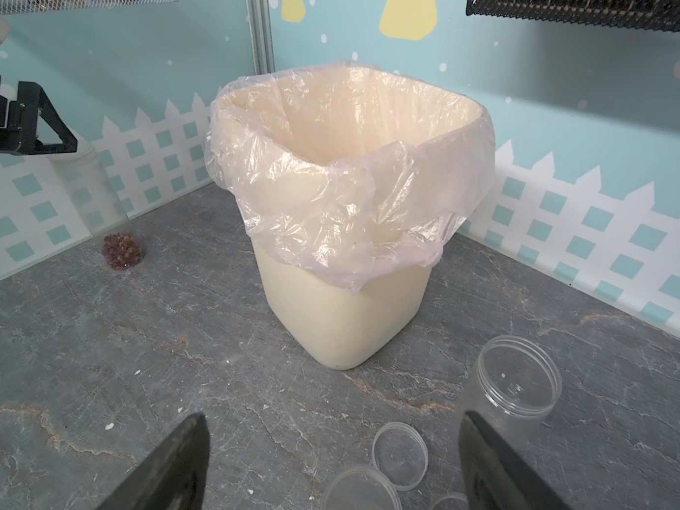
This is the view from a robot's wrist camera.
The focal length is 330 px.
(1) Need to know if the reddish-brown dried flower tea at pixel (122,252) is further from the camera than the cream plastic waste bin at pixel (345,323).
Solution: yes
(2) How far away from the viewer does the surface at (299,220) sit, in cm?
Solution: 22.1
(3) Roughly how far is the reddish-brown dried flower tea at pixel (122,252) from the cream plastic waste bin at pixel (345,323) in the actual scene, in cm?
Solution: 40.4
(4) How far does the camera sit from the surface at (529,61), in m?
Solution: 0.468
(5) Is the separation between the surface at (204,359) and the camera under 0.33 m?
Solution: no
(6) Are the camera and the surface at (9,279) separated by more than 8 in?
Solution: yes
